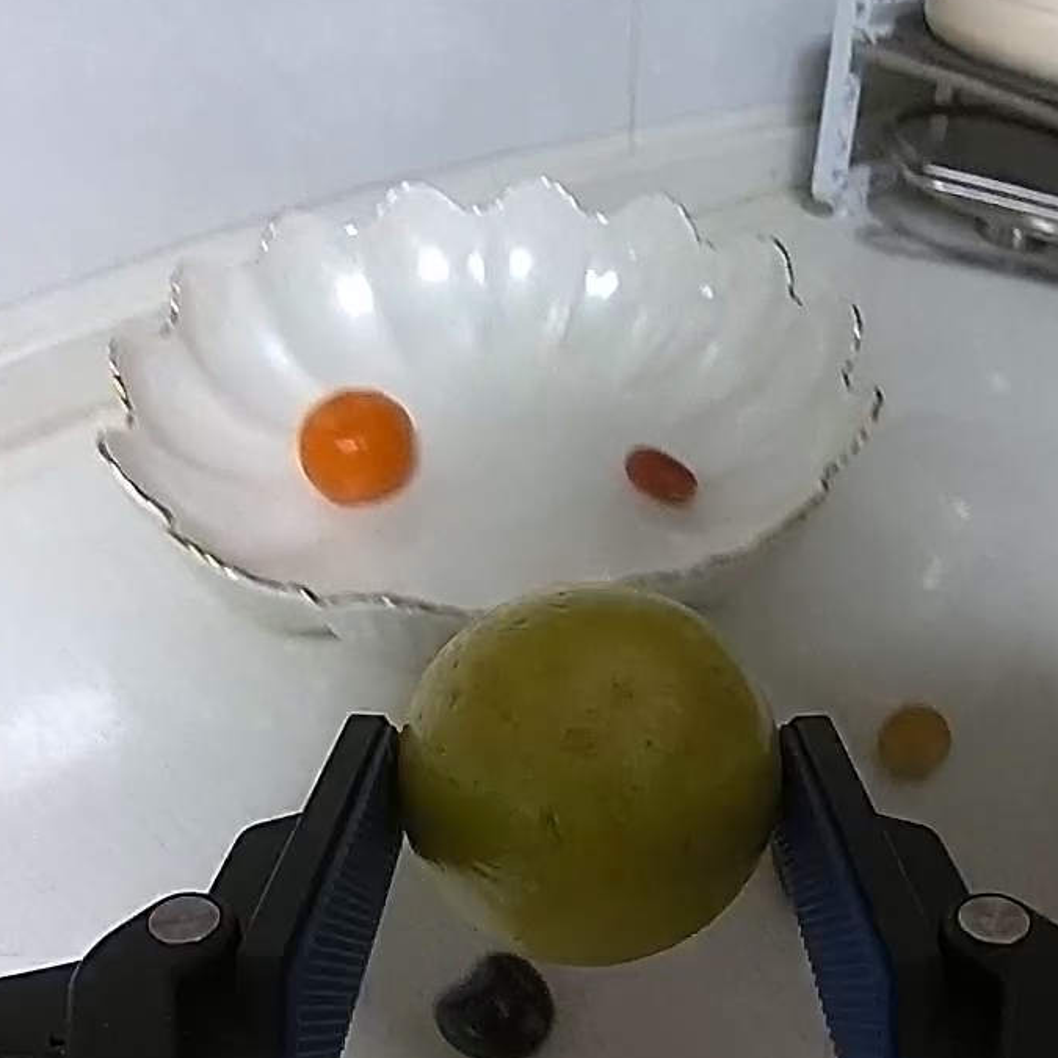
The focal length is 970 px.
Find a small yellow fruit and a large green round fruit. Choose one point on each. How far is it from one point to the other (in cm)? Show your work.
Small yellow fruit: pixel (916, 742), depth ~ 27.7 cm
Large green round fruit: pixel (591, 776), depth ~ 9.6 cm
Gap in the image plane ~ 11.2 cm
Depth gap = 27.7 - 9.6 = 18.1 cm
Straight-line distance = sqrt(gap in the image plane**2 + depth gap**2) = sqrt(11.2**2 + 18.1**2) = 21.3 cm
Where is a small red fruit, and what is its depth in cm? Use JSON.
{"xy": [662, 475], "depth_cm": 36.6}
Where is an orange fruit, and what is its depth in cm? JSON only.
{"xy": [359, 444], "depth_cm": 34.9}
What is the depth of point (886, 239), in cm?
59.0
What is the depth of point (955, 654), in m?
0.32
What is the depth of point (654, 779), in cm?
9.7
